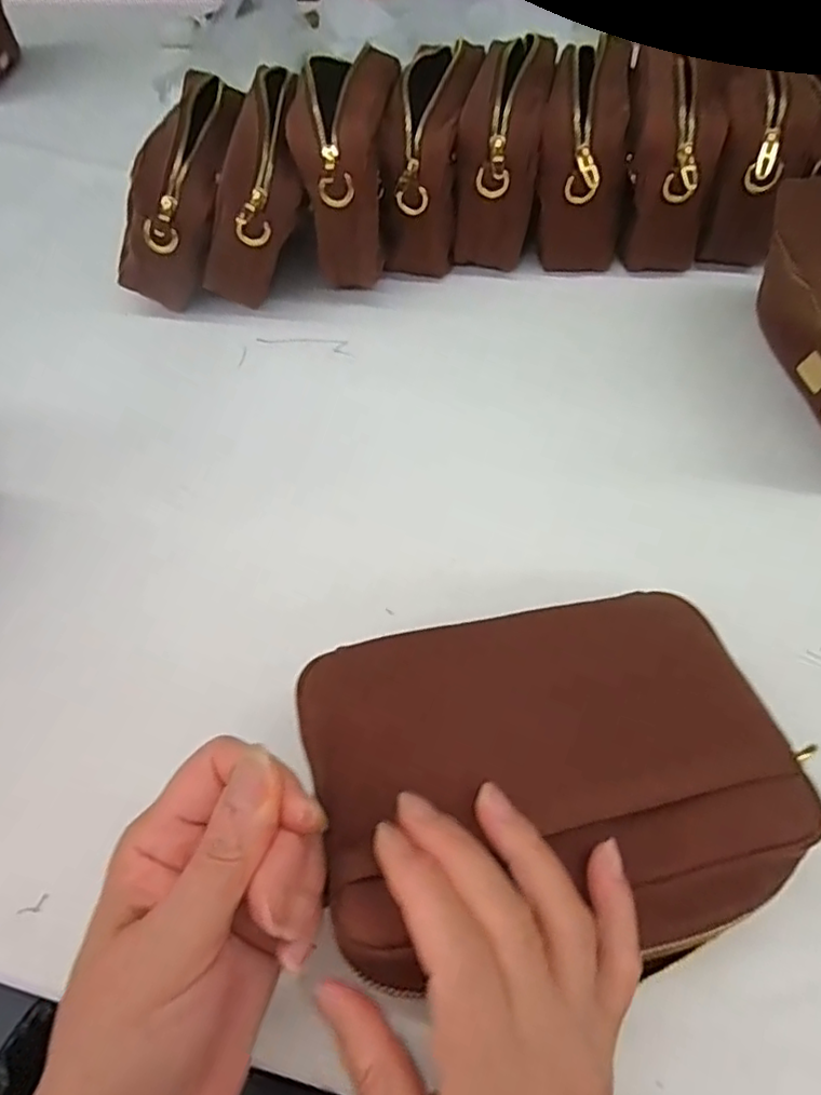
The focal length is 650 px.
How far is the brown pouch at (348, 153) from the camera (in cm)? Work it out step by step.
Opposite edges: (368, 45), (347, 289)
True size ≈ 19.5 cm
Size in pixels = √((368 − 347)² + (289 − 45)²) = 245 px
Distance from the camera = focal length × true size / size in pixels = 650 × 19.5 / 245 = 51.7 cm
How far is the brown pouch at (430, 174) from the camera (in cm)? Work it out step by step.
Opposite edges: (442, 46), (405, 274)
True size ≈ 18.9 cm
Size in pixels = √((442 − 405)² + (274 − 46)²) = 231 px
Distance from the camera = focal length × true size / size in pixels = 650 × 18.9 / 231 = 53.2 cm
